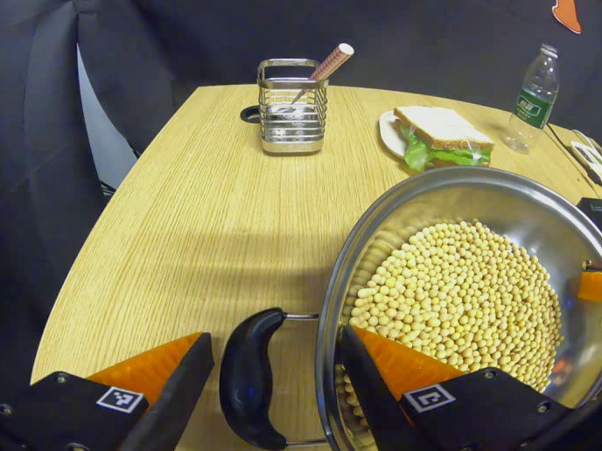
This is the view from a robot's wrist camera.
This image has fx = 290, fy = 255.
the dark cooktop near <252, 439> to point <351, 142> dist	not visible
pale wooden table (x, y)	<200, 234>
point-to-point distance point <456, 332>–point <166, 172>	29.1 centimetres
